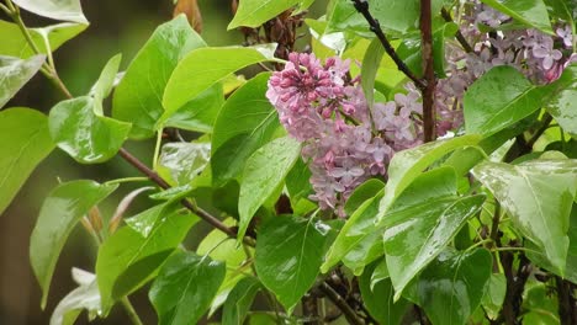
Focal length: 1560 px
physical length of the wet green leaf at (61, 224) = 3 inches
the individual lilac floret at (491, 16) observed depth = 31 inches
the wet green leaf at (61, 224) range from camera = 36 inches
